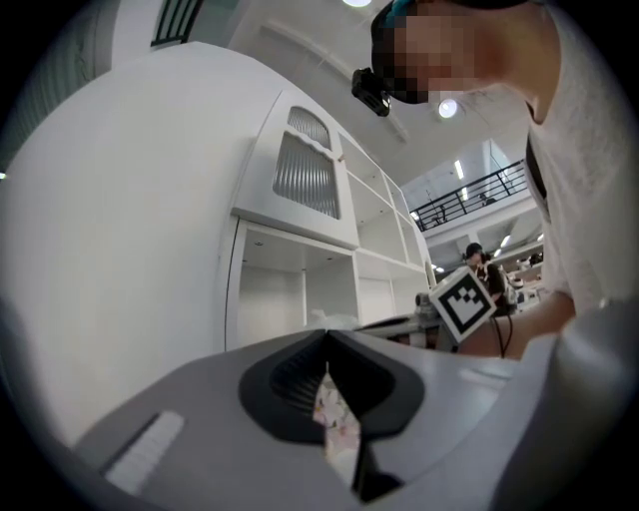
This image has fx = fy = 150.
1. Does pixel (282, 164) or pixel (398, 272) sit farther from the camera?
I'd go with pixel (398, 272).
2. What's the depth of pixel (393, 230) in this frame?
Close to 28.7 inches.
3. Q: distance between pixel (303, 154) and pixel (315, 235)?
About 9.7 inches, straight-line.
